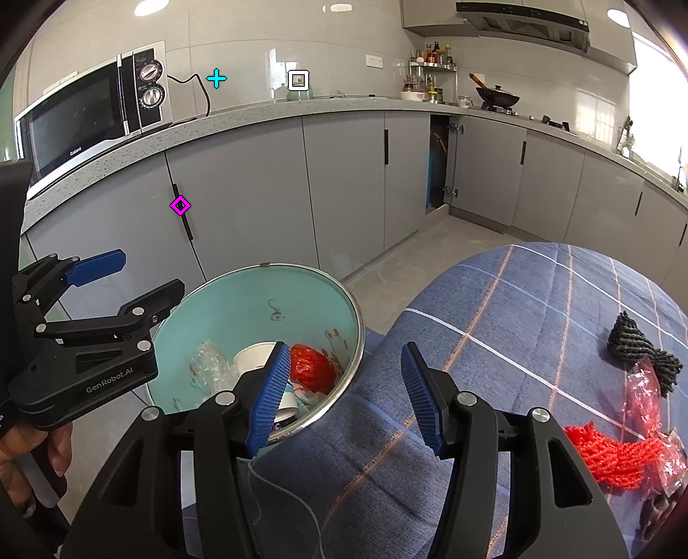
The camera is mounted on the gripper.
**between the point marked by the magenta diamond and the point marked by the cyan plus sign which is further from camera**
point marked by the cyan plus sign

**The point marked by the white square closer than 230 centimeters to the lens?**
Yes

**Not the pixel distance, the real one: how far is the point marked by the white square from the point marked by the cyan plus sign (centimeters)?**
41

